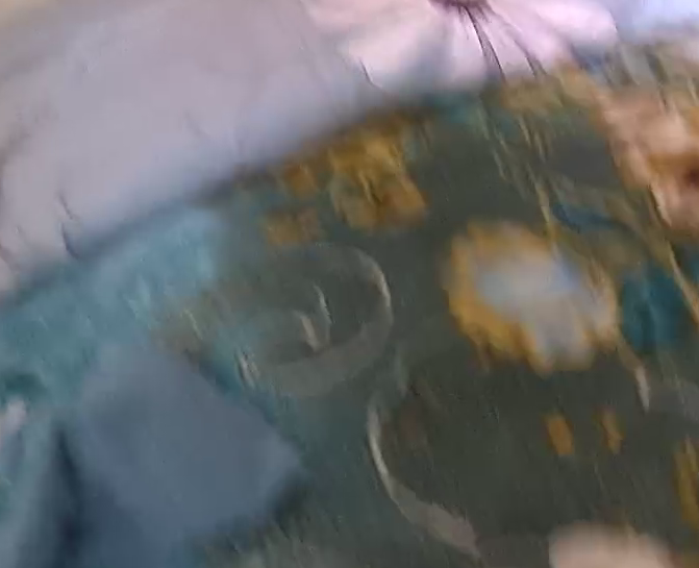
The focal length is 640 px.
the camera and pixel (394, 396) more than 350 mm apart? no
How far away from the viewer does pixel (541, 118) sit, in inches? 14.7 in
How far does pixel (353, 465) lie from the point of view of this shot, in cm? 23.5 cm
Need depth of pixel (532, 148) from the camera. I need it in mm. 354 mm
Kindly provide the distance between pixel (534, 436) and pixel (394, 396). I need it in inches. 2.4 in
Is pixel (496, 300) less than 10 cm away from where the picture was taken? no
